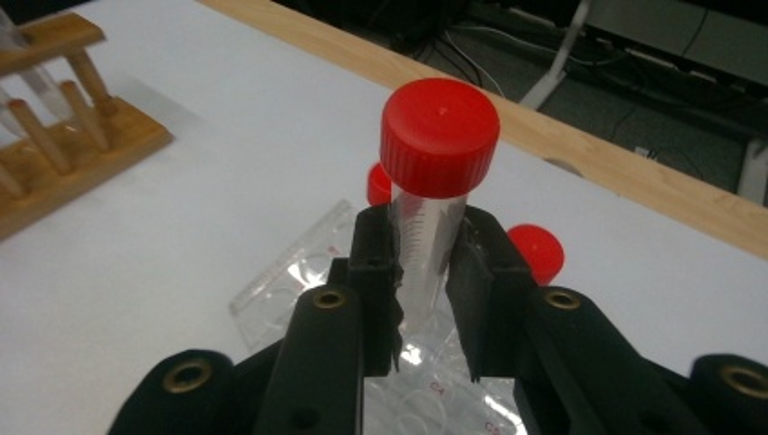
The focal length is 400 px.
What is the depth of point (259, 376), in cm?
6.6
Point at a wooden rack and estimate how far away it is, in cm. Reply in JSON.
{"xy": [71, 153], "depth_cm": 28.8}
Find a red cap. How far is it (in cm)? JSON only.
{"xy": [441, 116], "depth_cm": 5.6}
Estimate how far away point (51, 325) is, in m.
0.224
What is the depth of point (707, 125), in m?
1.492
